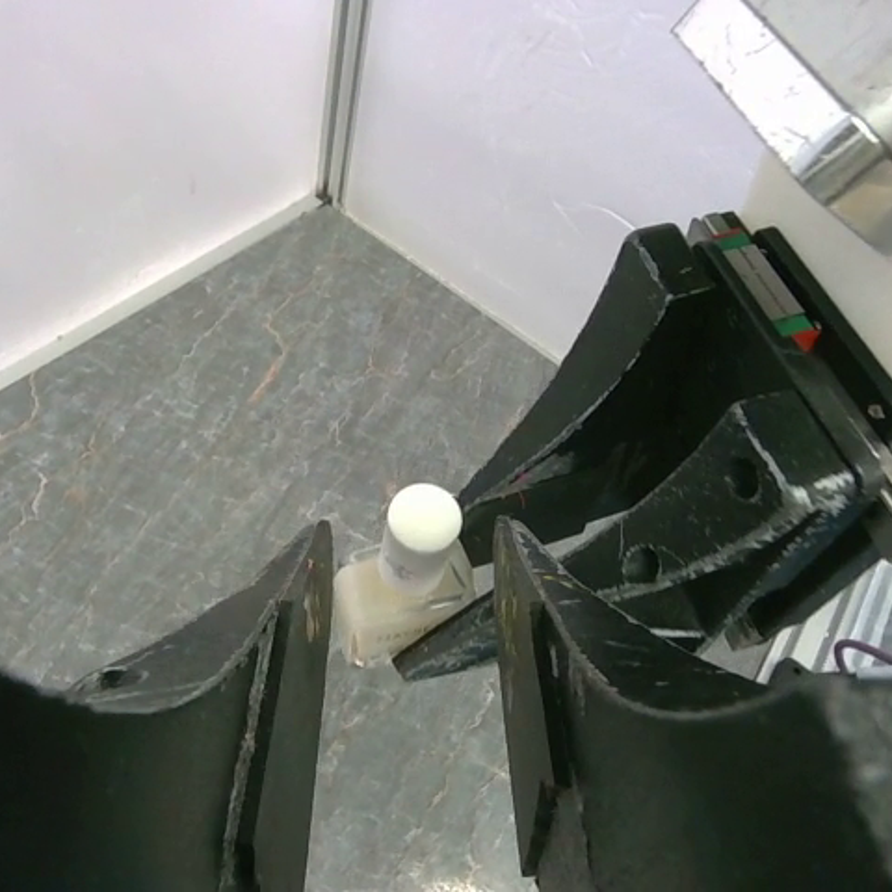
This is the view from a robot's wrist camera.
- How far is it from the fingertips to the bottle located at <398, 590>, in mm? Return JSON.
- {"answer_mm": 29}
